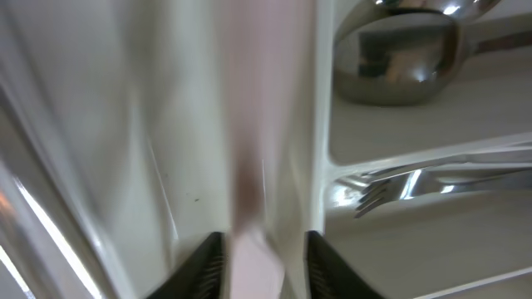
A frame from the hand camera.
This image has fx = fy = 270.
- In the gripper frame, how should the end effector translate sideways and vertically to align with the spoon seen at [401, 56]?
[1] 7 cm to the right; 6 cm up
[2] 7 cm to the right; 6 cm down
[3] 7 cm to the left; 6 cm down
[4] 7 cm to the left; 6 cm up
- 1
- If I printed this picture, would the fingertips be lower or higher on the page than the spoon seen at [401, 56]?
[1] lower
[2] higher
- 1
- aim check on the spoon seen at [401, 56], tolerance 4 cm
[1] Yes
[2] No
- 2
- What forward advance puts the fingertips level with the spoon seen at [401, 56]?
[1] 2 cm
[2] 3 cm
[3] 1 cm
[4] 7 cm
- 4
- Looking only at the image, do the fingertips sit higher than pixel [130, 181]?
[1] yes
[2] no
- 2
